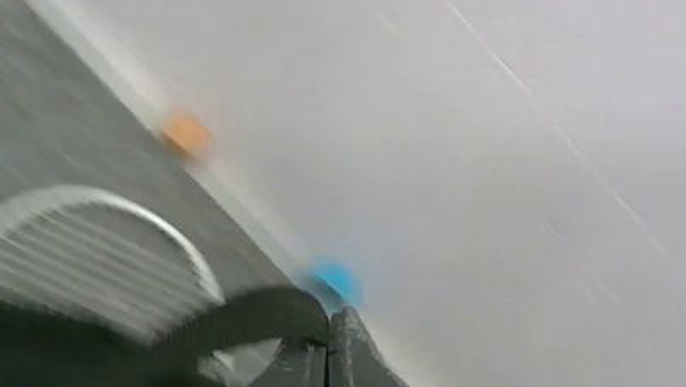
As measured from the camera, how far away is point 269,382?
99 mm

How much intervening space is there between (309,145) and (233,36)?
9.5 cm

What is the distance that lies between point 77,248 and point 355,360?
1.340 feet

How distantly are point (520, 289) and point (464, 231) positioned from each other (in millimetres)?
58

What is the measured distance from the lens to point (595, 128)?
44.4cm

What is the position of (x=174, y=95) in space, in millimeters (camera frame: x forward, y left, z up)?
(582, 133, 76)

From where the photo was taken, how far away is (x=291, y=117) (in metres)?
0.543

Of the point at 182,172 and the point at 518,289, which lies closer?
the point at 518,289

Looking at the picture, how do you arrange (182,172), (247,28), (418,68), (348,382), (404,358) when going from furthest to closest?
(404,358) → (182,172) → (247,28) → (418,68) → (348,382)

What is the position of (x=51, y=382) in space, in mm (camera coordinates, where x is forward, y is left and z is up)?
(415, 168, -109)

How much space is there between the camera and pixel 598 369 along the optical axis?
523 mm

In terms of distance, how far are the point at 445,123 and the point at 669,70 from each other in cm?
13.9

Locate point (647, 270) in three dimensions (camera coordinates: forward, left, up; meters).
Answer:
(0.470, -0.196, -0.050)

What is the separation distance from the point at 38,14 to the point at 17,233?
191mm

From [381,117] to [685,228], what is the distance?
0.205 meters

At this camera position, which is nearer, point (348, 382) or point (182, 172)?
point (348, 382)

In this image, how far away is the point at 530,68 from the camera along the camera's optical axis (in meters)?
0.445

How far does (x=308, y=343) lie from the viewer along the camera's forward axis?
11.8cm

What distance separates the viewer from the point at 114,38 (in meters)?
0.578

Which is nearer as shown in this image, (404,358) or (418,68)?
(418,68)

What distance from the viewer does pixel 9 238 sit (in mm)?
453

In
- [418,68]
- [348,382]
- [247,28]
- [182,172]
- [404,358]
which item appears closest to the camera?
[348,382]

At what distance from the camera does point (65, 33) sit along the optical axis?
566 millimetres
